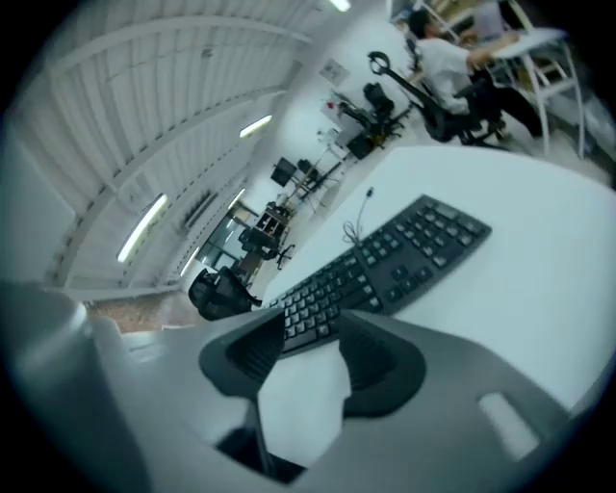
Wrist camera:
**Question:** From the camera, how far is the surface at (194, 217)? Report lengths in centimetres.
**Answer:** 340.7 cm

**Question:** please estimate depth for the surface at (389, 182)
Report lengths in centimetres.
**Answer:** 32.2 cm

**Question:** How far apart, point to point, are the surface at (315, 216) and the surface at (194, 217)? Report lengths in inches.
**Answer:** 131.6 in

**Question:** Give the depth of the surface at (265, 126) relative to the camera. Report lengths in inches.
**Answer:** 153.6 in

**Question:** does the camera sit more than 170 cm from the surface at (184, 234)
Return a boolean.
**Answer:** True

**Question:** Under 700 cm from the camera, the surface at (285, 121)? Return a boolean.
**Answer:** True

